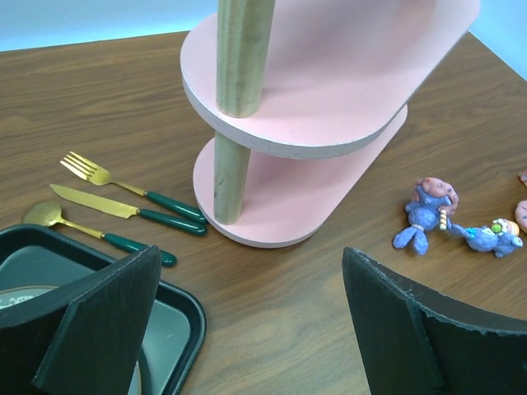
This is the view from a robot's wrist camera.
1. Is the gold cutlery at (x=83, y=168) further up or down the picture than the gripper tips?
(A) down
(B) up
B
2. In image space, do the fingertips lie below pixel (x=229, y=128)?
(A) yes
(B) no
A
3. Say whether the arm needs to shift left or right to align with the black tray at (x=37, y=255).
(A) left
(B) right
A
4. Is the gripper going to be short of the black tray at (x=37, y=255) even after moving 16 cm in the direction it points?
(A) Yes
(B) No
B
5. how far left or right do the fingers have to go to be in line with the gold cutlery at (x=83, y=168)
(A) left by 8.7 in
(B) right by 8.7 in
A
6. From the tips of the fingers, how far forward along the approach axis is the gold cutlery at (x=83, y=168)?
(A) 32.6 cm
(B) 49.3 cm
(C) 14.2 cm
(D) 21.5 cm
D
